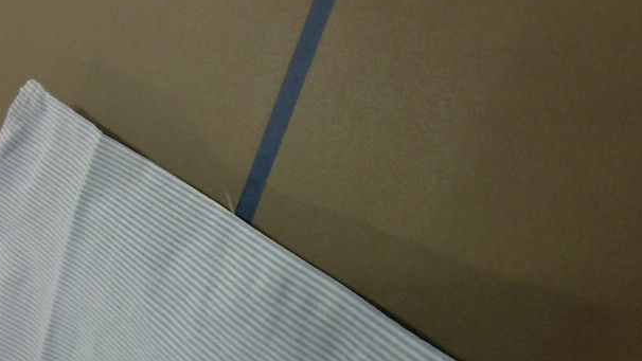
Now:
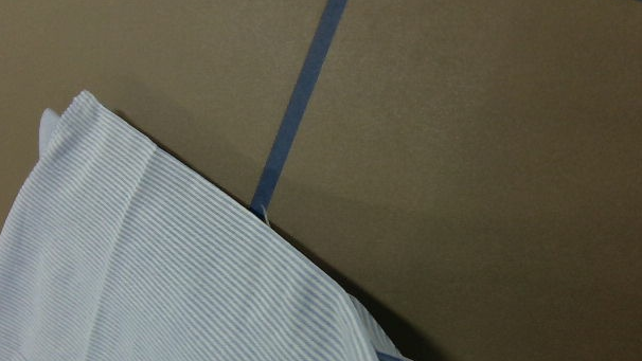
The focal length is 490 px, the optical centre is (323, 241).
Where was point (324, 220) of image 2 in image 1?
[313, 232]
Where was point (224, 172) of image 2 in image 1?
[203, 177]
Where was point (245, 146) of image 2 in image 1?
[226, 150]
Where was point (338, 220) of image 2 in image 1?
[328, 233]
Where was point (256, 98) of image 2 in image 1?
[239, 99]
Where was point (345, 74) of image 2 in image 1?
[337, 73]
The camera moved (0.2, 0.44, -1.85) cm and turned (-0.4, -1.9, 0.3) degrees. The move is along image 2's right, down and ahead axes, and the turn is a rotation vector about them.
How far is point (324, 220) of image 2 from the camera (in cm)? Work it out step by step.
In image 1: (313, 232)
Lens distortion: small
With the camera's turn undone = (313, 232) rotated by (0.4, 1.9, -0.3) degrees = (329, 229)
Parallax in y = 229 - 220 = 9 px, too small to triangulate
Depth by eye ≈ 21.8 cm
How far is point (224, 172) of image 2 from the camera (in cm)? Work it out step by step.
In image 1: (203, 177)
Lens distortion: small
With the camera's turn undone = (203, 177) rotated by (0.4, 1.9, -0.3) degrees = (220, 175)
Parallax in x = 220 - 224 = -4 px, too small to triangulate
Depth by eye ≈ 24.9 cm
